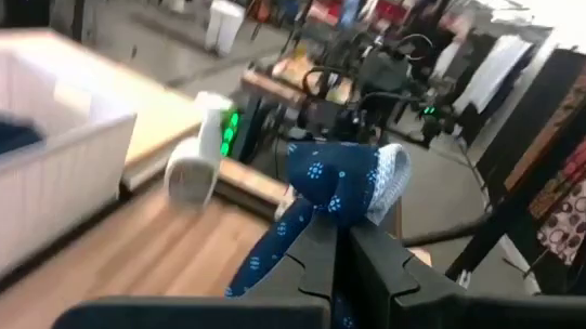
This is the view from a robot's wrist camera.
Taking the surface at [12, 185] as the reference, how far behind it is the surface at [145, 183] in depth?
A. 54.6 centimetres
B. 35.8 centimetres
C. 23.5 centimetres
B.
Need depth of the surface at [165, 153] from the camera.
A. 233.8 centimetres
B. 98.4 centimetres
C. 151.7 centimetres
D. 63.9 centimetres
B.
How much distance separates the camera from the surface at [135, 266]?
A. 32.0 centimetres
B. 62.3 centimetres
B.
Give the 3D distance separating the surface at [145, 183] and the surface at [511, 13].
A. 374.1 centimetres
B. 598.3 centimetres
A.
Checking: how far is the surface at [65, 265] from the surface at [186, 234]?
A. 14.6 centimetres
B. 21.4 centimetres
C. 31.2 centimetres
B.
Give me the depth of the surface at [186, 234].
A. 73.0 centimetres
B. 135.0 centimetres
A.
